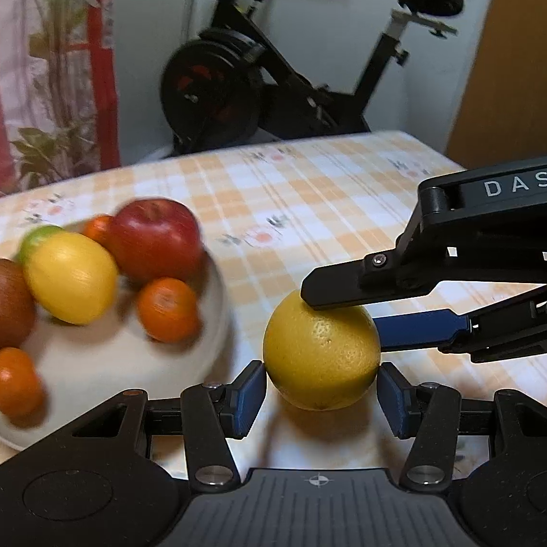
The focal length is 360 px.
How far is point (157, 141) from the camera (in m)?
1.38
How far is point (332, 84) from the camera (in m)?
1.25
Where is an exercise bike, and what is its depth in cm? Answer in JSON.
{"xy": [279, 64], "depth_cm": 101.8}
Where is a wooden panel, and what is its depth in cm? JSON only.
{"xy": [543, 55], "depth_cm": 52.0}
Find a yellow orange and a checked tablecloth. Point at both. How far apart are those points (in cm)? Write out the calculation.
Yellow orange: at (321, 354), depth: about 13.7 cm
Checked tablecloth: at (307, 198), depth: about 35.1 cm
Offset in the image plane: about 11.3 cm
Depth offset = 35.1 - 13.7 = 21.4 cm
Total distance = sqrt(offset in the image plane^2 + depth offset^2) = sqrt(11.3^2 + 21.4^2) = 24.2 cm
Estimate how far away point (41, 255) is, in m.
0.17
